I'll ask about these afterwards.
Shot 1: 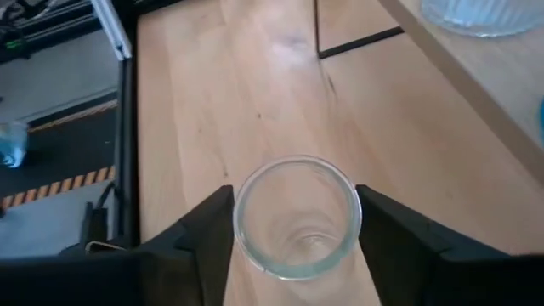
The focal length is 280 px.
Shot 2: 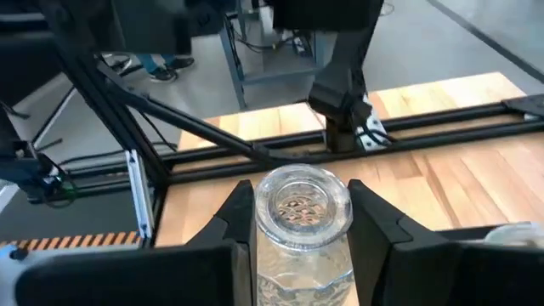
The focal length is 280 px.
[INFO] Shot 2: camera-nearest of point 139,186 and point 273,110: point 139,186
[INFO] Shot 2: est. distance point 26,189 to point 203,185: 33.6 centimeters
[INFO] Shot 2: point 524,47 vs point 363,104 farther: point 524,47
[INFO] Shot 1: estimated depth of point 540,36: 11.1 centimeters
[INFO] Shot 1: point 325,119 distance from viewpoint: 28.6 centimeters
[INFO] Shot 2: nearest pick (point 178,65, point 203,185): point 203,185
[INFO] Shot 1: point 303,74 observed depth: 32.3 centimeters
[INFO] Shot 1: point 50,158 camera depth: 140.5 centimeters
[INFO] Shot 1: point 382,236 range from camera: 7.9 centimeters
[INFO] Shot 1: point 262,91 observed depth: 32.2 centimeters
